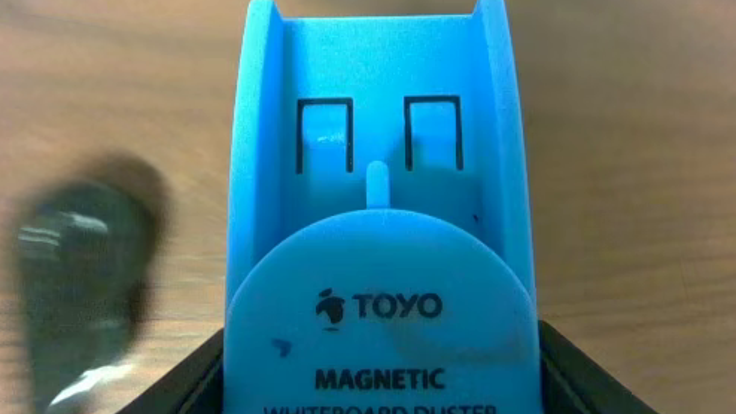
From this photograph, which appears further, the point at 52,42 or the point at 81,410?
the point at 52,42

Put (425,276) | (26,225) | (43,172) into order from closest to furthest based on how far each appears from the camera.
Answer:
1. (425,276)
2. (26,225)
3. (43,172)

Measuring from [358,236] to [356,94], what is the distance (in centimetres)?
3.4

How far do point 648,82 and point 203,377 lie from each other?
0.676 feet

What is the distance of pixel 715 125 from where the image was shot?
0.194 metres

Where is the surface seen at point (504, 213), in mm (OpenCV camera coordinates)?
(23, 1, 82)

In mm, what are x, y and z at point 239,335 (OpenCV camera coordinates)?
(-19, 19, 73)

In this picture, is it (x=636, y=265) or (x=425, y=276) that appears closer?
(x=425, y=276)

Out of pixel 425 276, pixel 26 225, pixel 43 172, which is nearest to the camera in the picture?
pixel 425 276

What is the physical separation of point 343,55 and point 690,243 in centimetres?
16.8

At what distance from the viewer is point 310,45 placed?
0.324ft

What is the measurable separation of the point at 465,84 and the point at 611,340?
0.138 meters

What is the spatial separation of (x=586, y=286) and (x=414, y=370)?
139mm

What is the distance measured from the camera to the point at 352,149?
9.5 centimetres

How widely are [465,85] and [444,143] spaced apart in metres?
0.013

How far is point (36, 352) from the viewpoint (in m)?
0.173

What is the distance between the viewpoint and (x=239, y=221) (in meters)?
0.083

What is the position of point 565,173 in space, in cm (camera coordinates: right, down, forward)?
(8.0, -1.4, 19.3)

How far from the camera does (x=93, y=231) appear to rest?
17.4 cm

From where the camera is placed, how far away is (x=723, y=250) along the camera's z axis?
0.613ft

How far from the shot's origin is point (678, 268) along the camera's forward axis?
0.186m

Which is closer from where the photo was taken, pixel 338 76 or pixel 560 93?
pixel 338 76

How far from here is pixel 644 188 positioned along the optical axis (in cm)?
19.1
